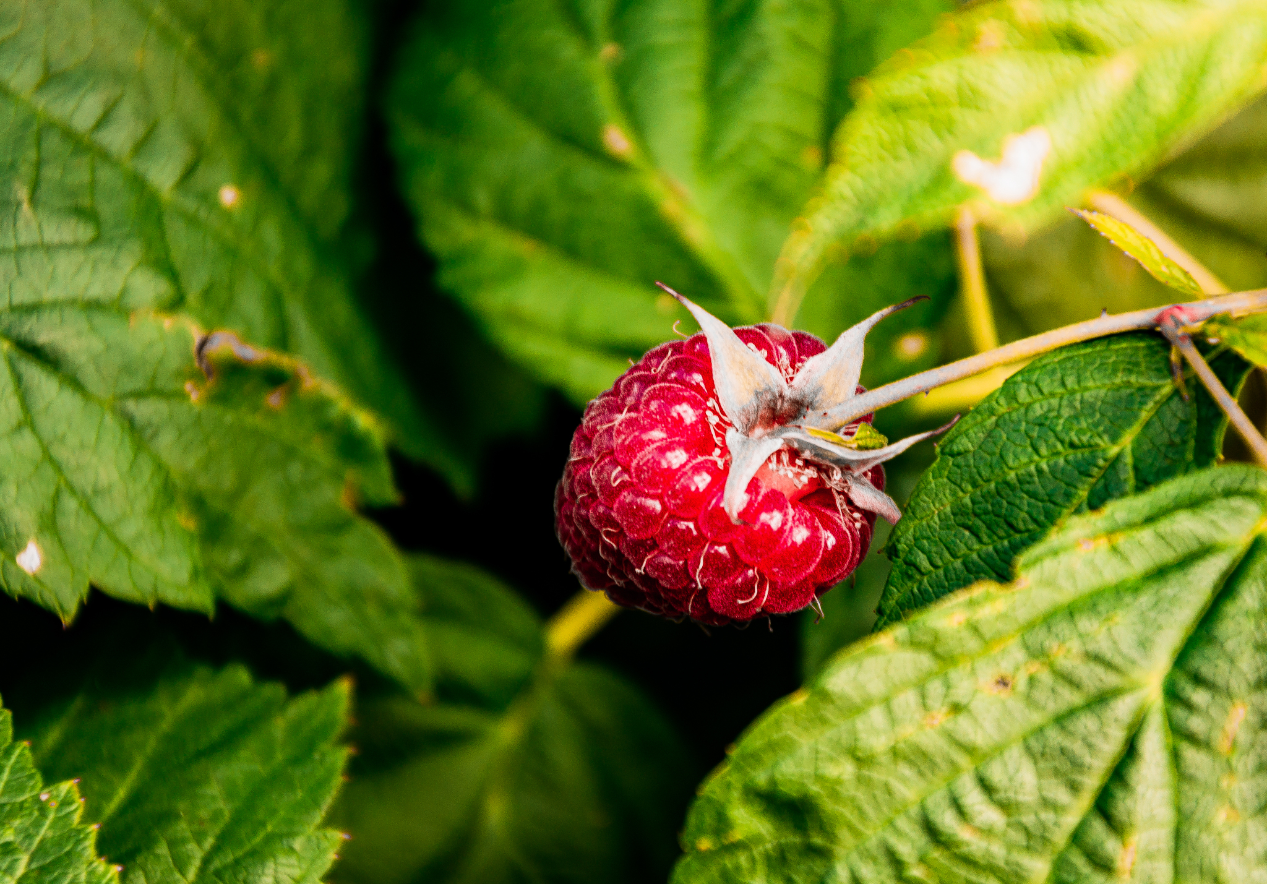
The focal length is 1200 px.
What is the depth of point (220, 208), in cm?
9.0
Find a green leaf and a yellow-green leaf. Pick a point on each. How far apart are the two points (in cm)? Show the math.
Green leaf: pixel (1048, 460), depth ~ 7.0 cm
Yellow-green leaf: pixel (1142, 251), depth ~ 6.9 cm
Offset in the image plane ~ 1.3 cm
Depth offset = 7.0 - 6.9 = 0.1 cm
Distance = sqrt(offset in the image plane**2 + depth offset**2) = sqrt(1.3**2 + 0.1**2) = 1.3 cm
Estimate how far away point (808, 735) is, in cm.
6.7
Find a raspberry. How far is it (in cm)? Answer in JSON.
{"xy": [722, 475], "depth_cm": 6.9}
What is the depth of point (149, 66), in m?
0.09
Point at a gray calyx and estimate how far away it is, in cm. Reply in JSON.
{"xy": [795, 411], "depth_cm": 6.9}
